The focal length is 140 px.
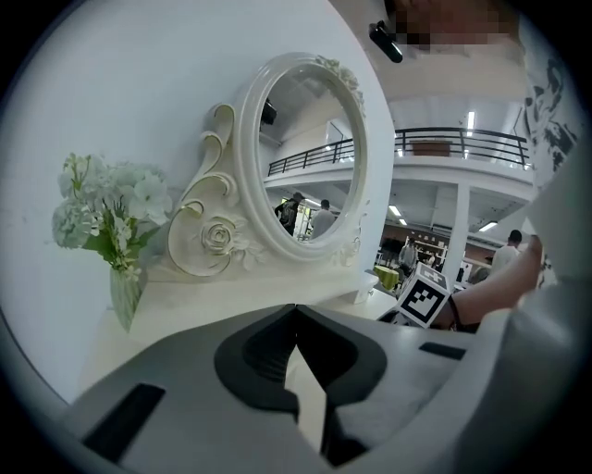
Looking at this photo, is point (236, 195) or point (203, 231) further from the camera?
point (236, 195)

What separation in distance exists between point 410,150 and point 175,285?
4065 mm

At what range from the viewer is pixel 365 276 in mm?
564

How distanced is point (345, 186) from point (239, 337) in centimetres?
393.4

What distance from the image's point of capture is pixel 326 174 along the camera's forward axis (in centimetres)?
356.9

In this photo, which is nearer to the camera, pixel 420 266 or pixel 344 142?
pixel 420 266

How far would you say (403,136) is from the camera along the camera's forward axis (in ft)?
7.722

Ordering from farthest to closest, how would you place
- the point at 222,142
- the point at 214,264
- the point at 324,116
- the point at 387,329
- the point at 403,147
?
the point at 324,116 > the point at 403,147 > the point at 214,264 > the point at 222,142 > the point at 387,329

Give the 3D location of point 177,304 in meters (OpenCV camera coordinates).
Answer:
(-0.176, 0.098, 0.159)

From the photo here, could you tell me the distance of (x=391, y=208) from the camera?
417.7 cm

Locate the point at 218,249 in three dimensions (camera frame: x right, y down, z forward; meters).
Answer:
(-0.131, 0.019, 0.221)

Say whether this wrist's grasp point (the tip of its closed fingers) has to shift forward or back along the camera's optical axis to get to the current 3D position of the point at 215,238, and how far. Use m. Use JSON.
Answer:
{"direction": "forward", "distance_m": 0.104}

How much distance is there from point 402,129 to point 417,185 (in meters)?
1.468

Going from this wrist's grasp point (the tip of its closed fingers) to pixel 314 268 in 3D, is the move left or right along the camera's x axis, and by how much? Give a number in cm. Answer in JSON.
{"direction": "right", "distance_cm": 5.4}

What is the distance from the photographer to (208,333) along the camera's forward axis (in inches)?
2.38

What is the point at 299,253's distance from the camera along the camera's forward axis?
0.361m

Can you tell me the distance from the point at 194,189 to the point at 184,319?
0.634 ft

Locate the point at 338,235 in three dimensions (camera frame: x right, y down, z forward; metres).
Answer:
(0.151, -0.009, 0.485)

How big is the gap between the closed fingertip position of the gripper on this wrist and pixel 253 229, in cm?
20.3

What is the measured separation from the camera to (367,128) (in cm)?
45.3

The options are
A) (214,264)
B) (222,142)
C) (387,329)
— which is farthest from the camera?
(214,264)

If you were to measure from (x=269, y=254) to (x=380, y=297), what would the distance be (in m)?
0.592

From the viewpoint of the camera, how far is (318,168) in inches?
148.32

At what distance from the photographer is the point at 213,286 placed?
0.777 feet

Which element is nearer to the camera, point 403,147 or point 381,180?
point 381,180

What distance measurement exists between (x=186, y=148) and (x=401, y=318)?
49.8cm

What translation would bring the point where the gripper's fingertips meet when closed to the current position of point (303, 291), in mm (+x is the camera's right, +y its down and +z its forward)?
(11, 71, 205)
